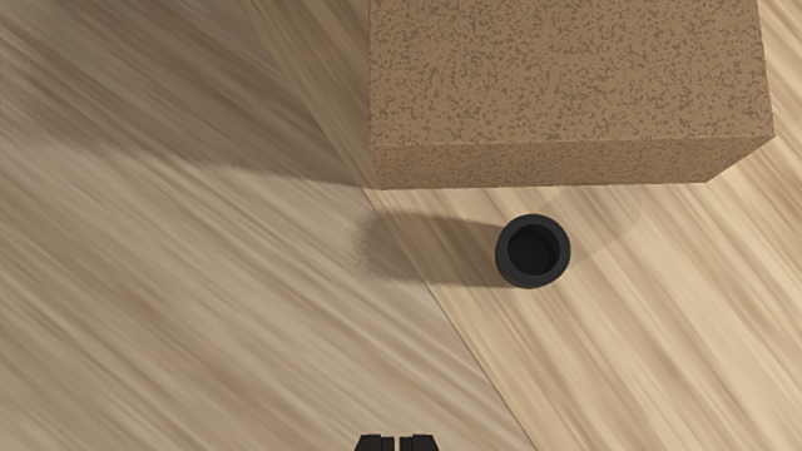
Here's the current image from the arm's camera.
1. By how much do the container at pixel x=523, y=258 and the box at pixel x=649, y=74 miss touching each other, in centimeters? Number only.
1.9
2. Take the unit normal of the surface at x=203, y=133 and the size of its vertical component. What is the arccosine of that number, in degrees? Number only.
0
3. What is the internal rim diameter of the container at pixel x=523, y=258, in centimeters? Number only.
2.2
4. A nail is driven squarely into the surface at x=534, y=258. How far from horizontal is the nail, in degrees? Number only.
90
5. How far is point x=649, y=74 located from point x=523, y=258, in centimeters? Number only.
9.6
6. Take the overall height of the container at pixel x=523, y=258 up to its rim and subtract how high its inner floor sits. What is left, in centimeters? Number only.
2.1
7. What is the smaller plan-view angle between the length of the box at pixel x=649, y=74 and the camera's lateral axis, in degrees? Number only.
1
